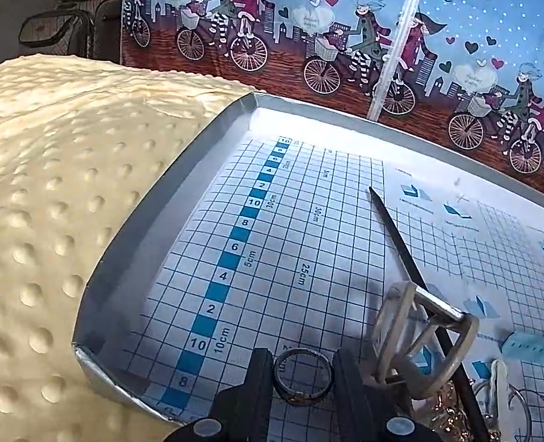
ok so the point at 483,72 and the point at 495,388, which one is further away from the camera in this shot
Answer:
the point at 483,72
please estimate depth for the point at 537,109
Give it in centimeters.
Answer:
64.3 cm
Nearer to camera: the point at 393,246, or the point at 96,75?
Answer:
the point at 393,246
